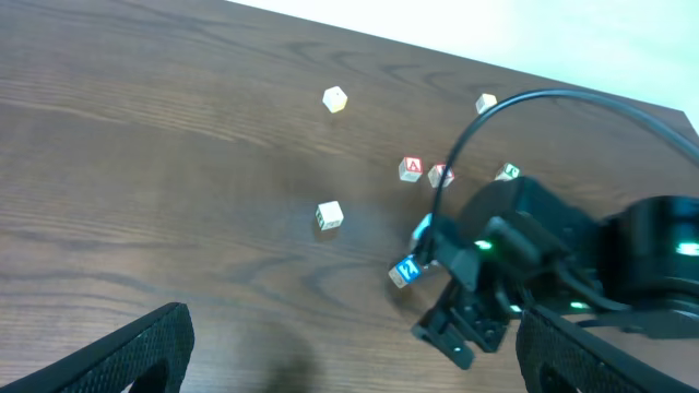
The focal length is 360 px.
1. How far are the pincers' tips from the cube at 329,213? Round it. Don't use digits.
Forty-two centimetres.
